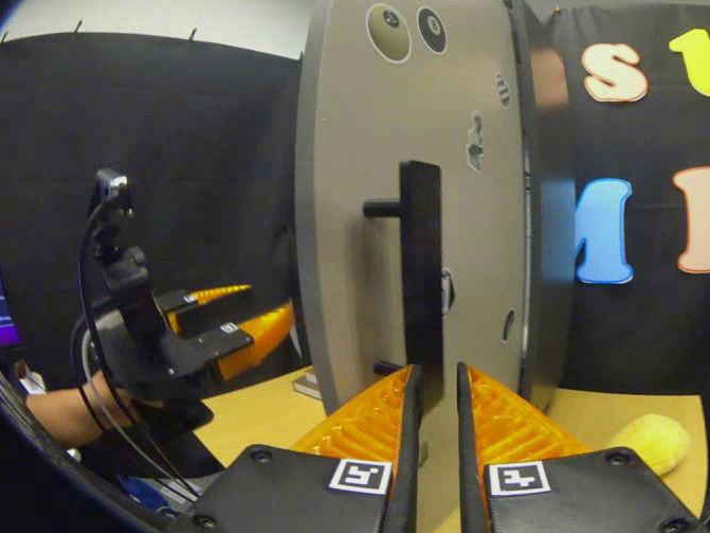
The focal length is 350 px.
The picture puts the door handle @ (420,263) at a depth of 14.3 cm.
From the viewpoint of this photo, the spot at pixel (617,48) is 54.9 cm away.
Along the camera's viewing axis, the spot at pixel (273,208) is 115.9 cm out.
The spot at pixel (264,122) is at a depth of 114.1 cm.
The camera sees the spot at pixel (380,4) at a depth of 15.0 cm.
